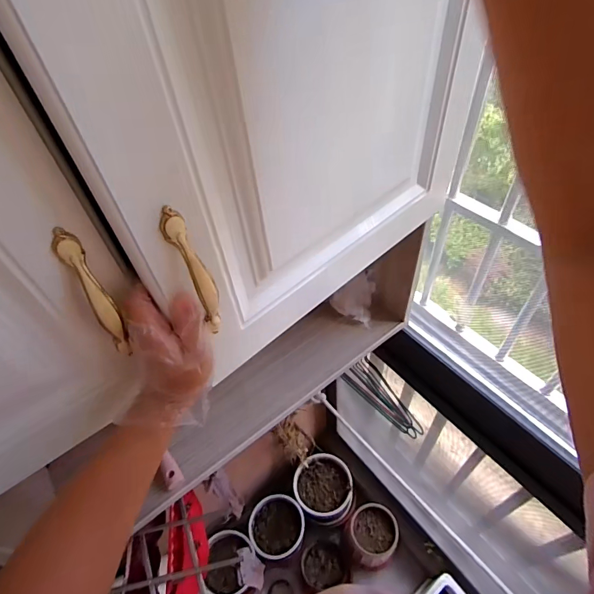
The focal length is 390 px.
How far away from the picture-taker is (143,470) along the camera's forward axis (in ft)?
1.05

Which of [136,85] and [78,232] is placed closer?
[136,85]

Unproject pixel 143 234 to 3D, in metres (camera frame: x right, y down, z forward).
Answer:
(-0.099, -0.040, 0.252)

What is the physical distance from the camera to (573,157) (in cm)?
17.4

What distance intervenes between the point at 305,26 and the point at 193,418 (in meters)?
0.32

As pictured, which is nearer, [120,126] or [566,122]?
[566,122]

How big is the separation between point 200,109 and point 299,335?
60.4 cm

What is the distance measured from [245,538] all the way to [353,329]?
3.600 feet

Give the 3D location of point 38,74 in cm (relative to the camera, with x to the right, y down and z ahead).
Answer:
(-11.7, -10.1, 17.5)

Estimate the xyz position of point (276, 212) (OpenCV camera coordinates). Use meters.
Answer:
(-0.017, -0.071, 0.327)

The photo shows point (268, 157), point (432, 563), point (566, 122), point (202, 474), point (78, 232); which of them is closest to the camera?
point (566, 122)

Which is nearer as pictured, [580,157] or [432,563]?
[580,157]

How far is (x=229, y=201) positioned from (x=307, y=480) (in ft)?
5.36

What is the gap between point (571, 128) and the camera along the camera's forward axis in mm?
169

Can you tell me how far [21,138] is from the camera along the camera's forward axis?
210 mm

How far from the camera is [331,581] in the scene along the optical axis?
149.1cm

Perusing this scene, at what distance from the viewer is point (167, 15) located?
0.20 meters

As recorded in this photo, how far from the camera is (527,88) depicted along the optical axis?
0.18 meters

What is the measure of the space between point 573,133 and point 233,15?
18.4 cm

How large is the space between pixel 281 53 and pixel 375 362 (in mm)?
912

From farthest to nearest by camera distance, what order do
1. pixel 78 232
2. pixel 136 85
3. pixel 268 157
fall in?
1. pixel 268 157
2. pixel 78 232
3. pixel 136 85

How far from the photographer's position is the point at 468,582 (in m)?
1.37

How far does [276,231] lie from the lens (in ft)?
1.11
